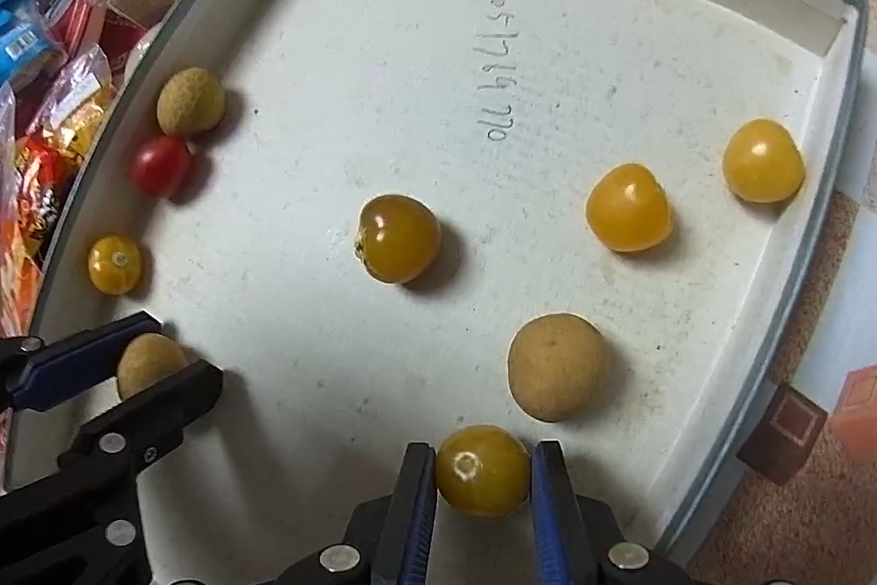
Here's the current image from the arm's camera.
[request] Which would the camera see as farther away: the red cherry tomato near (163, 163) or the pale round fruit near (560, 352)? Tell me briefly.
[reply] the red cherry tomato
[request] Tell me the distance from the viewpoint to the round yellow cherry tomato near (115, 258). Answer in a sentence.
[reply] The round yellow cherry tomato near (115, 258) sits about 151 mm away.
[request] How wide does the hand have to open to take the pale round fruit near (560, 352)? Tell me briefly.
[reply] roughly 23 mm
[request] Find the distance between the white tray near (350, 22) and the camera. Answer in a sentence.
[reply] That's 157 mm.
